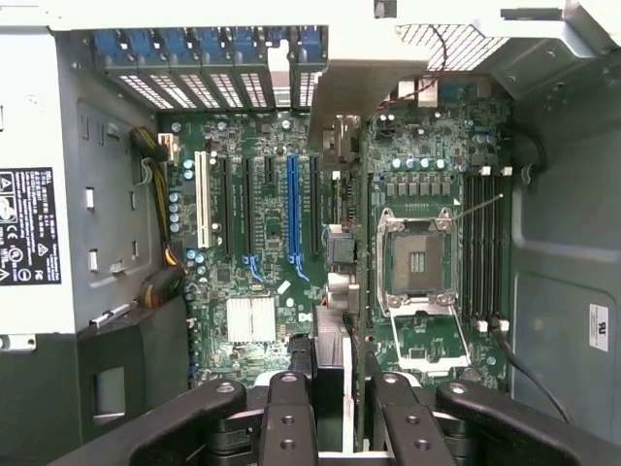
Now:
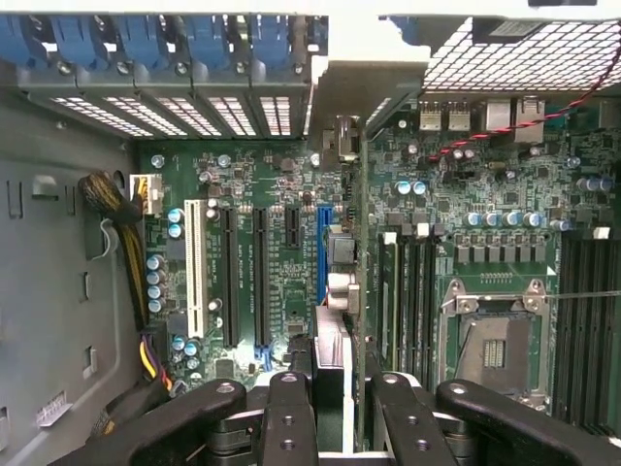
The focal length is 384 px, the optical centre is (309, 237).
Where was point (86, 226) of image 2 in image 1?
[132, 162]
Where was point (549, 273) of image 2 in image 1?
[455, 203]
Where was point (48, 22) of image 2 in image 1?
[123, 33]
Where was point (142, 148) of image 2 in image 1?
[164, 118]
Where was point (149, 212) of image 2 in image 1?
[171, 159]
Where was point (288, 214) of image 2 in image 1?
[266, 161]
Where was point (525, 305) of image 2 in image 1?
[437, 226]
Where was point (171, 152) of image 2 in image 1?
[185, 121]
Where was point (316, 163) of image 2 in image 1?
[286, 127]
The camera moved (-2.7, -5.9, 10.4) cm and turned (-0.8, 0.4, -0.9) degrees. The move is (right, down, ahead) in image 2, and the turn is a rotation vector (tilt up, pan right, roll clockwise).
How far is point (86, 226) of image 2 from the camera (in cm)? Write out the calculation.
Match in image 1: (132, 162)
Lens distortion: small
Without the rotation = (132, 162) rotated by (0.8, -0.4, 0.9) degrees = (129, 153)
Disparity in y = 153 - 226 = -73 px
Pixels from centre = 153 - 237 = -84 px
Depth = (focal length * move down - pixels from centre * move ahead) / disparity = (384 * (-5.9) - (-84) * 10.4) / (-73) = (-2265.6 - (-873.6)) / (-73) = -1392 / (-73) = 19.1 cm
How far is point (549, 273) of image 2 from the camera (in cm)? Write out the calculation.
Match in image 1: (455, 203)
Lens distortion: small
Without the rotation = (455, 203) rotated by (0.8, -0.4, 0.9) degrees = (453, 200)
Disparity in x = 453 - 549 = -96 px
Pixels from centre = 453 - 309 = 144 px
Depth = (focal length * move right - pixels from centre * move ahead) / disparity = (384 * (-2.7) - 144 * 10.4) / (-96) = (-1036.8 - 1497.6) / (-96) = -2534.4 / (-96) = 26.4 cm
